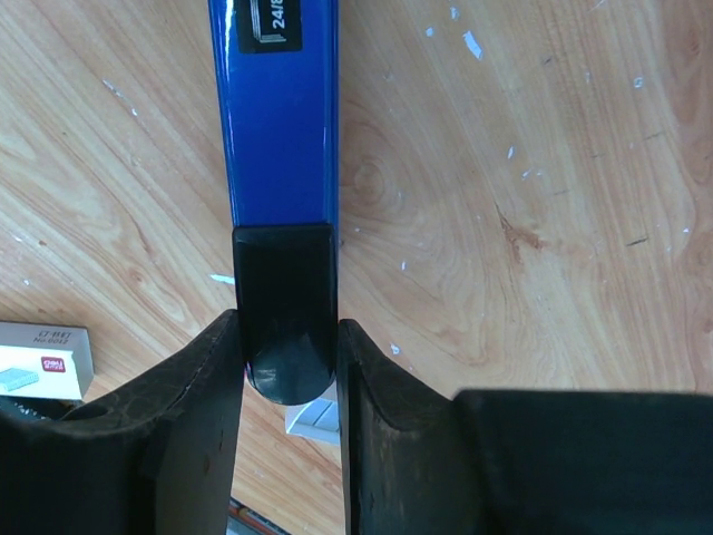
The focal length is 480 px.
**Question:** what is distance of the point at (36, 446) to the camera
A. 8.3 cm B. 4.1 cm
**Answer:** B.

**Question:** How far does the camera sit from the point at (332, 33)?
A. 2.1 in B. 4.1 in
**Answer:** B.

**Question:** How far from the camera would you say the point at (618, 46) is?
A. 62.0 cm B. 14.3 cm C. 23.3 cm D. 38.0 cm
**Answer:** B.

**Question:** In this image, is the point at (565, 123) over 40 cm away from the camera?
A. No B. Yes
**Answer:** A.

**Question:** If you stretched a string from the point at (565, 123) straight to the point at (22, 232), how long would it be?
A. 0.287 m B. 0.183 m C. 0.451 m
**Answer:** B.

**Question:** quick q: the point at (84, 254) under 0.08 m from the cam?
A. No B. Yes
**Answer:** A.

